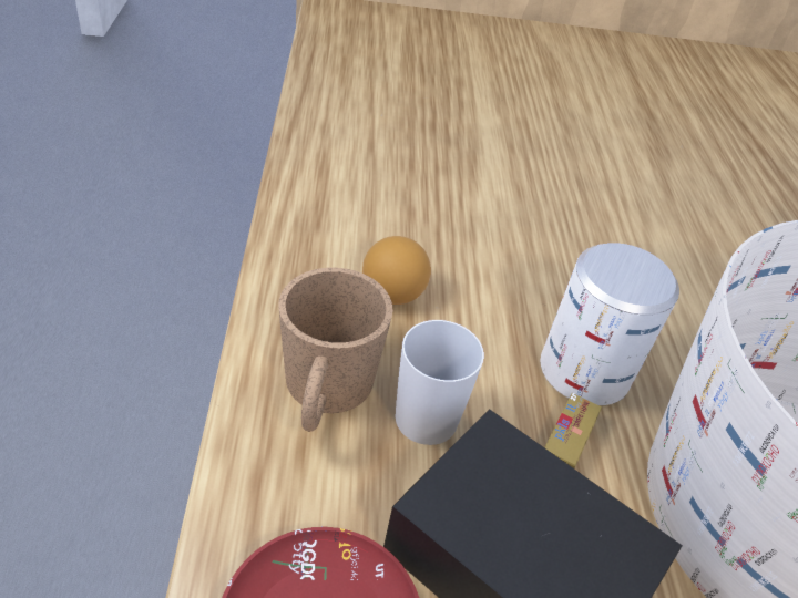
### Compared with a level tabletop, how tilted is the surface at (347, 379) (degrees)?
86°

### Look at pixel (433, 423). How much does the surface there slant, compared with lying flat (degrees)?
86°

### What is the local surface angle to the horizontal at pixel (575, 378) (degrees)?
90°

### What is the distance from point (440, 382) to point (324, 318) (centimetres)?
13 cm

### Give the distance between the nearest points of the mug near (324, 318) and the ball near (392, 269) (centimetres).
4 cm

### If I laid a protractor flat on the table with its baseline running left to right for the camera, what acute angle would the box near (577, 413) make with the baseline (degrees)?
61°

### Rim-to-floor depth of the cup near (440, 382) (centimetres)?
7 cm

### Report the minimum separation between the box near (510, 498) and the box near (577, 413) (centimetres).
3 cm

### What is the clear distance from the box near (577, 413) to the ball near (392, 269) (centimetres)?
14 cm

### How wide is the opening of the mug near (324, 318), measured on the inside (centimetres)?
7 cm

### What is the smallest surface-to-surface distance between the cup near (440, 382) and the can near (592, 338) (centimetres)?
8 cm

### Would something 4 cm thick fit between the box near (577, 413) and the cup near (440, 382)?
yes

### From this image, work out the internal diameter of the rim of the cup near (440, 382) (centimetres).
5 cm

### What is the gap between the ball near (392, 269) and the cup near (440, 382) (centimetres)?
8 cm

